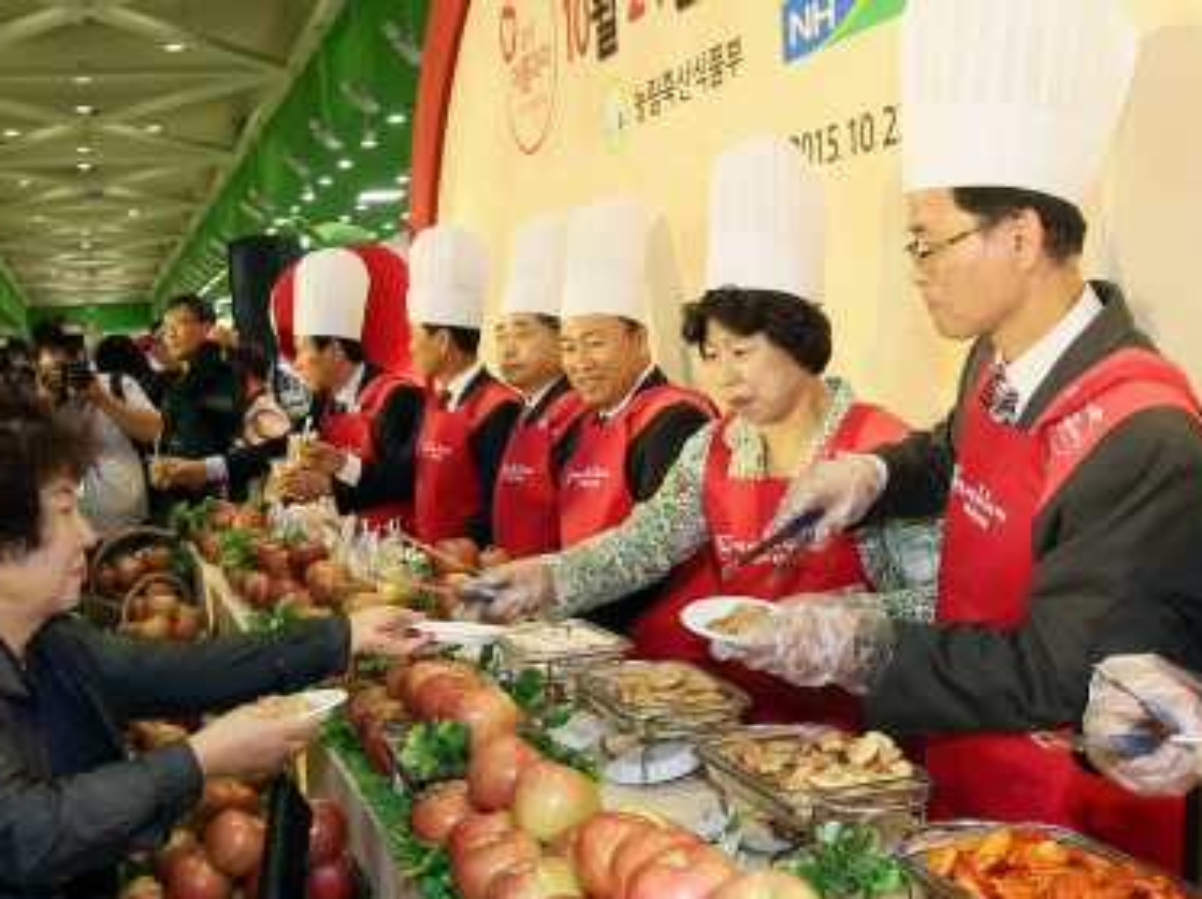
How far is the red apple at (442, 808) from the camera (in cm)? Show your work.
Edges: (467, 782), (414, 836)
Actual size ≈ 12.3 cm
Size in the image = √((467 - 414)² + (836 - 782)²) = 76 px
Focal length ≈ 1280 px
Distance from the camera = focal length × actual size / size in the image = 1280 × 12.3 / 76 = 207.2 cm
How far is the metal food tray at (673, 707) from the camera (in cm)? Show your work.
Edges: (586, 700), (749, 700)
Actual size ≈ 27.6 cm
Size in the image = 749 - 586 = 163 px
Distance from the camera = focal length × actual size / size in the image = 1280 × 27.6 / 163 = 216.7 cm
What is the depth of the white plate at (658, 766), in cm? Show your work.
Edges: (603, 772), (698, 759)
Actual size ≈ 16.8 cm
Size in the image = √((698 - 603)² + (772 - 759)²) = 96 px
Distance from the camera = focal length × actual size / size in the image = 1280 × 16.8 / 96 = 224.0 cm
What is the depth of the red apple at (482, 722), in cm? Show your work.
Edges: (466, 753), (520, 718)
Actual size ≈ 11.3 cm
Size in the image = √((520 - 466)² + (753 - 718)²) = 64 px
Distance from the camera = focal length × actual size / size in the image = 1280 × 11.3 / 64 = 226.0 cm
